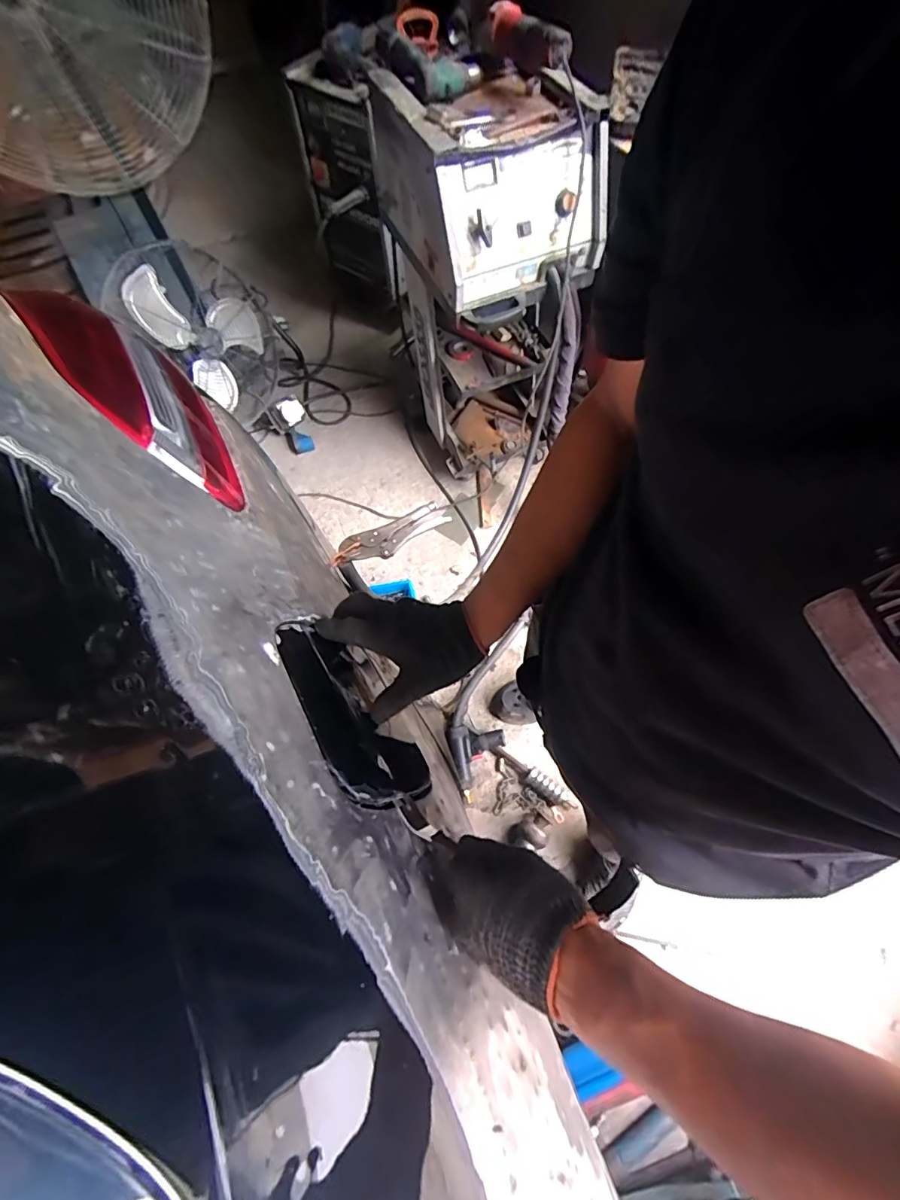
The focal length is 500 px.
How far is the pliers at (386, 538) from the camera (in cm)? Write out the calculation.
Edge pixels: (333, 562), (453, 511)
Physical size parallel to the image plane ≈ 20.4 cm
Apparent size = √((453 − 333)² + (562 − 511)²) = 130 px
Distance from the camera = focal length × physical size ÷ apparent size = 500 × 20.4 ÷ 130 = 78.5 cm
